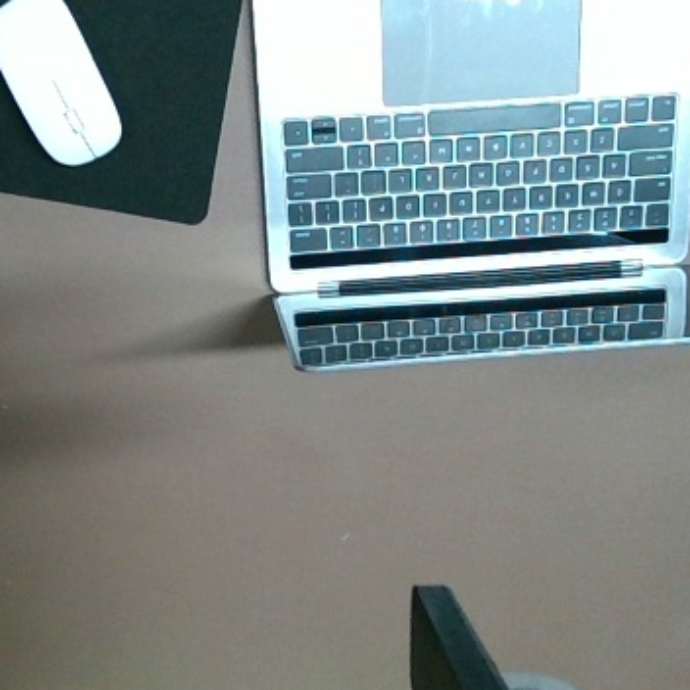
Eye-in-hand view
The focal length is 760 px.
**Question:** From the wrist camera, does the white mouse show up left or right of the gripper?
A: right
B: left
**Answer:** B

**Question:** Along the approach axis only, how far from the fingertips to the white mouse?
A: 17.8 centimeters
B: 63.7 centimeters
C: 33.7 centimeters
**Answer:** C

**Question:** In the wrist camera, up or down from the end effector centerline, how far is the white mouse?
A: 20.2 centimeters up
B: 20.2 centimeters down
**Answer:** A

